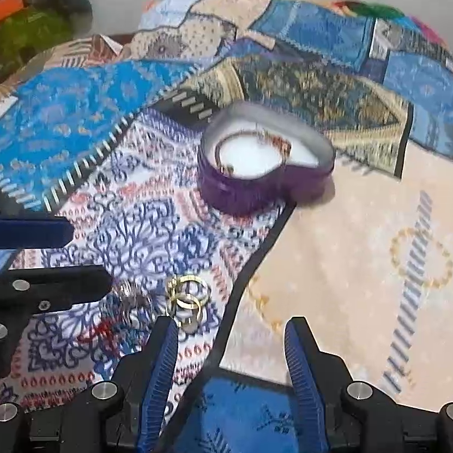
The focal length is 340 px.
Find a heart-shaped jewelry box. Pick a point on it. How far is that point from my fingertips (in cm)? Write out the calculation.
Where the fingertips would meet: at (229, 337), depth ≈ 12.9 cm
Heart-shaped jewelry box: at (260, 155), depth ≈ 23.8 cm
Forward = object depth - fingertip depth = 23.8 - 12.9 = 10.9 cm
Right of the fingertips ≈ 2.4 cm
Down from the fingertips ≈ -10.1 cm
Total distance = √(forward² + right² + down²) = √(10.9² + 2.4² + (-10.1)²) = 15.1 cm
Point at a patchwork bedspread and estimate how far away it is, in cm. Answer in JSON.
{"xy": [411, 276], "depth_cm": 20.8}
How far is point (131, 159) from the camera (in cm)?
27.1
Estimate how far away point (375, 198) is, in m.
0.251
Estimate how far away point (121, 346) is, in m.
0.165
